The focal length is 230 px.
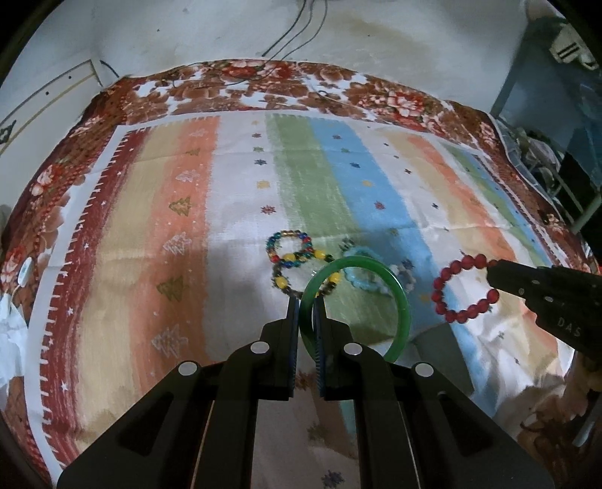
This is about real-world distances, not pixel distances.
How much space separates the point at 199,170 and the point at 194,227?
0.440 feet

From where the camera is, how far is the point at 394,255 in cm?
33.1

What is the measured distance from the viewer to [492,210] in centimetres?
49.6

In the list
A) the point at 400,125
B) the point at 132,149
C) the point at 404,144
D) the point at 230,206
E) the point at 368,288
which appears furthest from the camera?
the point at 400,125

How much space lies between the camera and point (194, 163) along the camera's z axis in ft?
1.235

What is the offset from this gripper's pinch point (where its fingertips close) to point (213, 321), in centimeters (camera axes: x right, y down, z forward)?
(-9.8, 4.5, 9.7)

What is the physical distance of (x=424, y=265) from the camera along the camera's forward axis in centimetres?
32.8

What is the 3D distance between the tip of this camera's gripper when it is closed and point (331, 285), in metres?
0.155

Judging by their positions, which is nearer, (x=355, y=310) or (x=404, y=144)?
(x=355, y=310)

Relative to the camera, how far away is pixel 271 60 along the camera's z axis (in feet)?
2.340

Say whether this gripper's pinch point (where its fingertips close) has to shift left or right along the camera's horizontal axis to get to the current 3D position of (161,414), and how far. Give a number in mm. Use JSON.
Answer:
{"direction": "left", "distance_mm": 43}

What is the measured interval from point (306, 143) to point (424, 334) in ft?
1.424

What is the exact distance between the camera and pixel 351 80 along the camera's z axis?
0.736m

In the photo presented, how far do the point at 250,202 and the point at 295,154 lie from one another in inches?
6.52

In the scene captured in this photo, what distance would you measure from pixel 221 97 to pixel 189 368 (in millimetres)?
744

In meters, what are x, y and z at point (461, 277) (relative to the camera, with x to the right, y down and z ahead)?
(0.264, 0.049, 0.325)

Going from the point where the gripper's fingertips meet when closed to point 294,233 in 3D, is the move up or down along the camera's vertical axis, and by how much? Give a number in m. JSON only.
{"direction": "up", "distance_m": 0.056}

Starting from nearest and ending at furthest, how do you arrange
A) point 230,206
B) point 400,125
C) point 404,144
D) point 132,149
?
point 230,206 < point 132,149 < point 404,144 < point 400,125

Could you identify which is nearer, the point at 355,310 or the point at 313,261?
the point at 355,310

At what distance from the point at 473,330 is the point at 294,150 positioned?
46.7 cm

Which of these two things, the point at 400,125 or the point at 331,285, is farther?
the point at 400,125

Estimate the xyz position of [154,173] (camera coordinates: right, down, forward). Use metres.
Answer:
(-0.281, -0.138, 0.348)

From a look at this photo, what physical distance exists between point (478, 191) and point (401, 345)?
0.670 meters

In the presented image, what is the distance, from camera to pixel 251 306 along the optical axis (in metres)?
0.249

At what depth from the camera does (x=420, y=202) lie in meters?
0.421

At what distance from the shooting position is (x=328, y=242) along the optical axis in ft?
1.063

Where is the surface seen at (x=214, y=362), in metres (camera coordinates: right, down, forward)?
(-0.091, 0.114, 0.199)
